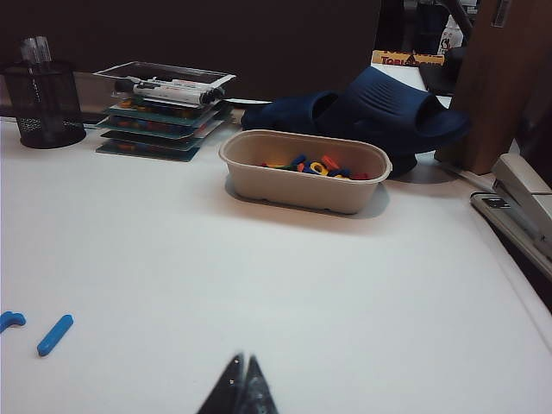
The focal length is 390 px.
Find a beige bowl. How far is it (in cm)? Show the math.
Position in the image: (258, 186)
Endpoints: (222, 159), (382, 182)
Span in the image = sqrt((382 - 222)^2 + (182 - 159)^2) = 162 px
Physical span: about 16.7 cm
Distance = focal length * physical span / span in the image = 390 * 16.7 / 162 = 40.2 cm
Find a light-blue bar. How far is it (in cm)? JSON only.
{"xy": [54, 335], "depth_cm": 26.4}
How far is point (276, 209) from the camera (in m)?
0.430
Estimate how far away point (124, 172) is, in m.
0.483
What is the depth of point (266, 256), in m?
0.358
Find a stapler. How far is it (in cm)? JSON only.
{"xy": [517, 198], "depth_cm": 40.0}
